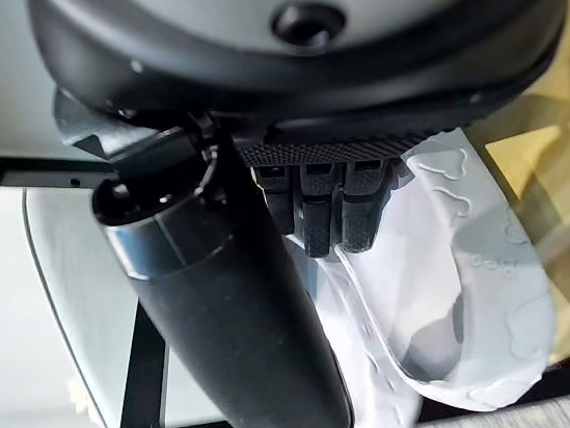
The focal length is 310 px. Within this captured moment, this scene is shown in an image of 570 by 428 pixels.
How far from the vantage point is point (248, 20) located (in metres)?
0.043

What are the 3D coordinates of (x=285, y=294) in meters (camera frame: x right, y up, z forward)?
(0.000, -0.019, 0.071)

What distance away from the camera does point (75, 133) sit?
0.056 m

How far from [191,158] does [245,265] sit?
23mm

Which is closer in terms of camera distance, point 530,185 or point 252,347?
point 252,347

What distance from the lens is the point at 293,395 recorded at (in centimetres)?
7.8

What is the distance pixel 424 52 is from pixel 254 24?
24mm

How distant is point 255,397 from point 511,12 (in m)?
0.087

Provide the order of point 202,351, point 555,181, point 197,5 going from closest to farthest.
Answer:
point 197,5
point 202,351
point 555,181

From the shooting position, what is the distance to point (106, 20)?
1.72 inches

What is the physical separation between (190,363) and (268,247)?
0.034 meters

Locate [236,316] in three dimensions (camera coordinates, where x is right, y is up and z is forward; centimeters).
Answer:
(-1.0, -2.2, 6.5)

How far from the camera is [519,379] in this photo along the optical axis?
117 millimetres

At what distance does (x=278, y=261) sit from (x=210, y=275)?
1.7cm

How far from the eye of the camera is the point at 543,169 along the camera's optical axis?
0.397 ft

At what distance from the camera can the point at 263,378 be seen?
0.242ft

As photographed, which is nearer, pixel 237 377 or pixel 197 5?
pixel 197 5

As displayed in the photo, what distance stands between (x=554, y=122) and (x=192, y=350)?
0.469 feet

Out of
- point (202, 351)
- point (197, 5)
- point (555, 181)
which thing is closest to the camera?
point (197, 5)

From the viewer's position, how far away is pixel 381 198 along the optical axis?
0.113 m

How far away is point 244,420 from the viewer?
8.0 cm

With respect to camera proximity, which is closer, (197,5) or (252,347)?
(197,5)

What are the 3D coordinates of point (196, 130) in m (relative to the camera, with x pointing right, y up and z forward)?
(-0.015, 0.015, 0.056)
